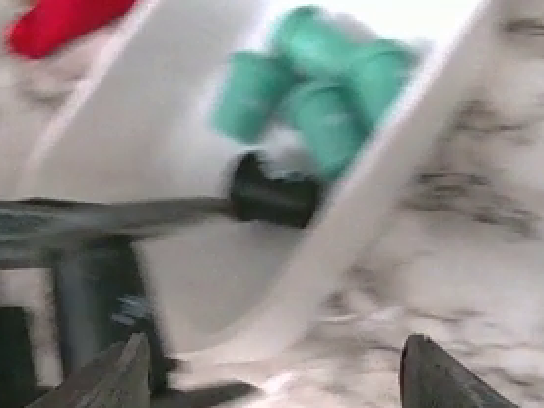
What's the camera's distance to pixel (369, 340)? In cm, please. 34.6 centimeters
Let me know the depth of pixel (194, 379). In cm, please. 37.4 centimeters
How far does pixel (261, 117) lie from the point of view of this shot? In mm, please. 402 millimeters
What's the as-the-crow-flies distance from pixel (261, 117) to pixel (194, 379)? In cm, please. 13.7 centimeters
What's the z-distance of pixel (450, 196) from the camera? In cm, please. 36.0 centimeters
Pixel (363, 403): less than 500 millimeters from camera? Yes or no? yes
